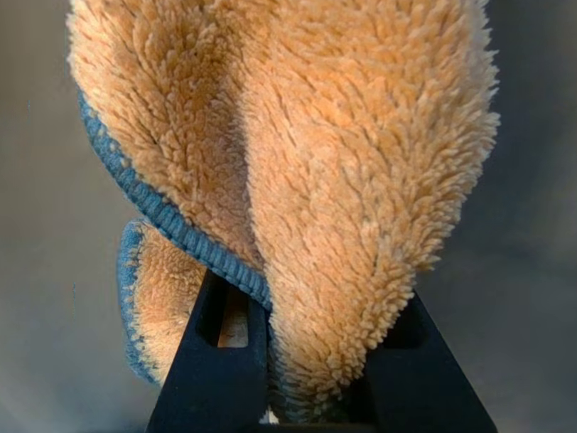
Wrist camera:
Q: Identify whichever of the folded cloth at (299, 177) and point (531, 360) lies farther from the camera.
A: point (531, 360)
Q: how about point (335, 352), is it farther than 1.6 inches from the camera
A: yes
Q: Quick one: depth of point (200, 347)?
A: roughly 3.1 inches
